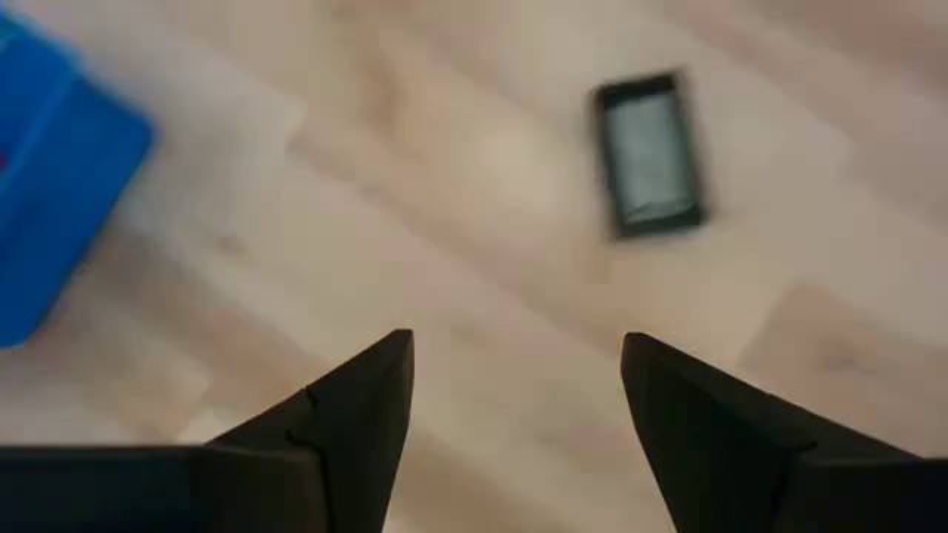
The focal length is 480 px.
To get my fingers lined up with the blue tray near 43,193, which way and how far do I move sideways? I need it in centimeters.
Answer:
17.9cm to the left to line up with the blue tray near 43,193.
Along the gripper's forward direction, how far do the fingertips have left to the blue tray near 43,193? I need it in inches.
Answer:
About 3.5in.
